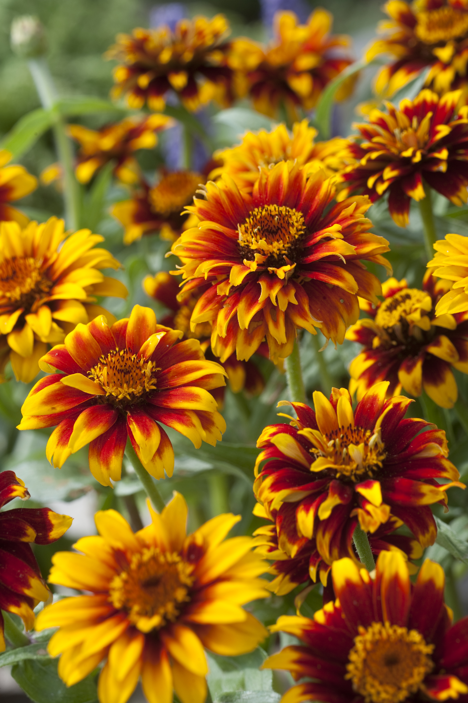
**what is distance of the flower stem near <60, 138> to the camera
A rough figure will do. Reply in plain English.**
I'd estimate 38 centimeters.

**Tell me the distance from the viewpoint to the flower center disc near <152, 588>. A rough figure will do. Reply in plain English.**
That's 19 centimeters.

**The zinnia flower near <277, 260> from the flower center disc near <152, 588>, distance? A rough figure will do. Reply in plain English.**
About 8 centimeters apart.

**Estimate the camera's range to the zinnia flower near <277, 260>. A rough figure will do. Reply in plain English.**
That's 24 centimeters.

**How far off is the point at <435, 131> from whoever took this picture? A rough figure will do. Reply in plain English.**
I'd say 27 centimeters.

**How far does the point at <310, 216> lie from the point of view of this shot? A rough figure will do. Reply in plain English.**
Approximately 24 centimeters.

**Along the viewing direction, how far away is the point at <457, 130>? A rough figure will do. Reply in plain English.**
27 centimeters.

